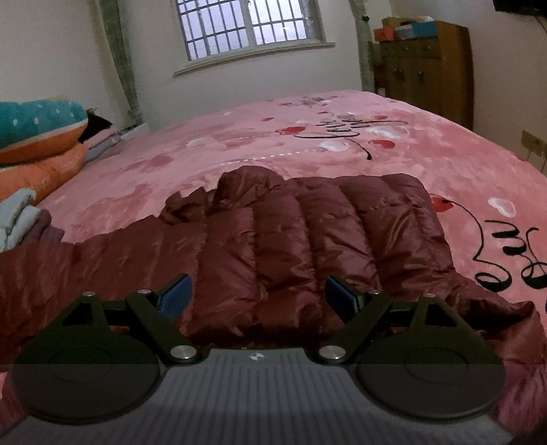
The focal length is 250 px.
From where this photo was taken, how far away is the point at [301, 144]?
=> Roughly 0.528 m
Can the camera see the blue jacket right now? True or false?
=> False
Find the dark maroon quilted puffer jacket and give the pixel.
=> [307, 246]
Find a brown wooden cabinet. Give the pixel, then the depth in metres.
=> [424, 68], 1.186 m
